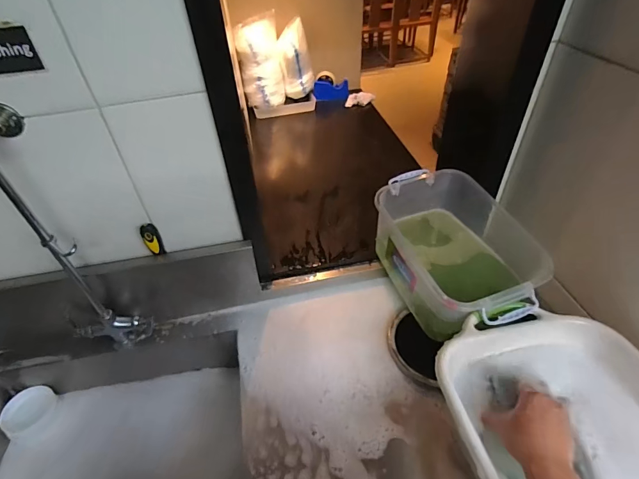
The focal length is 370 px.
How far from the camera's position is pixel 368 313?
900mm

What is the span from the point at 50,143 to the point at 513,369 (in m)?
0.893

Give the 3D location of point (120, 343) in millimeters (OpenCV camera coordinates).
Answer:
(-479, 248, 860)

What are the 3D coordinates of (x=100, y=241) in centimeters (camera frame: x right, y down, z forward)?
(-46.3, 0.3, 74.6)

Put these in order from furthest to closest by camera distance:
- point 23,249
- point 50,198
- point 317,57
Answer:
1. point 317,57
2. point 23,249
3. point 50,198

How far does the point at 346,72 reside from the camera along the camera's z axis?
167.0cm

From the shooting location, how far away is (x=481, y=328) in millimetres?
681

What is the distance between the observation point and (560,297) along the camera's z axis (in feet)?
2.597

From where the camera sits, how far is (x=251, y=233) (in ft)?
2.701

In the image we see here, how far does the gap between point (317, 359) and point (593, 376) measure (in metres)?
0.483

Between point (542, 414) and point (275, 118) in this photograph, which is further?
point (275, 118)

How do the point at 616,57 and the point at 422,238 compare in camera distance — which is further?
the point at 422,238

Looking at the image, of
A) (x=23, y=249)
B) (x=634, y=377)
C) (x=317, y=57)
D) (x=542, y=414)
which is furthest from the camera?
(x=317, y=57)

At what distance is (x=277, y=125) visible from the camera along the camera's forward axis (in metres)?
1.662

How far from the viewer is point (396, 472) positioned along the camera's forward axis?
66.4 cm

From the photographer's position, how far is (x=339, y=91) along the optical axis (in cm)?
163.5

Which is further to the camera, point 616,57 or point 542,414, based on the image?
point 616,57

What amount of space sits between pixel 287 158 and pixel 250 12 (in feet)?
2.071

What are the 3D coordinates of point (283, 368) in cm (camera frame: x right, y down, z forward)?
(-8.0, 27.8, 80.7)

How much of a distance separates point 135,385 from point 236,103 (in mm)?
762

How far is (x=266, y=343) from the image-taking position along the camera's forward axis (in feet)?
2.780

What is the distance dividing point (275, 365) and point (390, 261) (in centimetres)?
35.0

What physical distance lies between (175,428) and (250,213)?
21.15 inches
